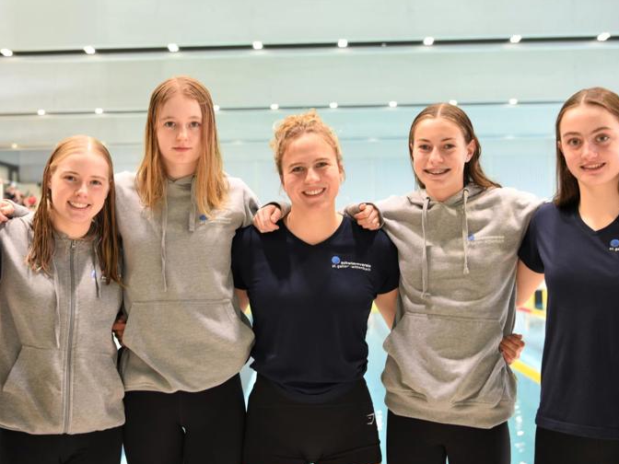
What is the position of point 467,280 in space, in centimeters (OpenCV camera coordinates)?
(57, 17, 244)

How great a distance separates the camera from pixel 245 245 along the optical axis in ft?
8.07

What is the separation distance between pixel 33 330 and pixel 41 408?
0.85 feet

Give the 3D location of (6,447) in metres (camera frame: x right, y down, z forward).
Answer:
(-1.01, 0.72, 2.12)

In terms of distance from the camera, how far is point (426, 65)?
42.8ft

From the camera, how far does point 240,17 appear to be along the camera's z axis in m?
8.57

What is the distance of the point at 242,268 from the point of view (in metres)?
2.44

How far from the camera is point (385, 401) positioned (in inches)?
98.1

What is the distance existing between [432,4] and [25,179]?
19169mm

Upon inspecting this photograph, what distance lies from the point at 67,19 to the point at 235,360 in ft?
24.8

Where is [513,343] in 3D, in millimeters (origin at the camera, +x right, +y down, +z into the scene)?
(725, 400, 2424)

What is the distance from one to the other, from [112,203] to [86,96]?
38.3ft

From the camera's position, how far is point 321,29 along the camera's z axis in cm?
863

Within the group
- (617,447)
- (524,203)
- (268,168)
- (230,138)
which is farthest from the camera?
(268,168)

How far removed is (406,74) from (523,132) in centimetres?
558

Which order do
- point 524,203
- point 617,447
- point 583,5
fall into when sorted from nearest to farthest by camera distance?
point 617,447, point 524,203, point 583,5

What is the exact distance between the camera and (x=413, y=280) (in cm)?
249

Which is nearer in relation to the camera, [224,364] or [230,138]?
[224,364]

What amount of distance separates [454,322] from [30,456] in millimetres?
1514

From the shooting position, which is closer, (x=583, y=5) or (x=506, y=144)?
(x=583, y=5)

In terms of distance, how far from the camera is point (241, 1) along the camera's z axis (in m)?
8.54

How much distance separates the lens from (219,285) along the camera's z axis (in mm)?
2359
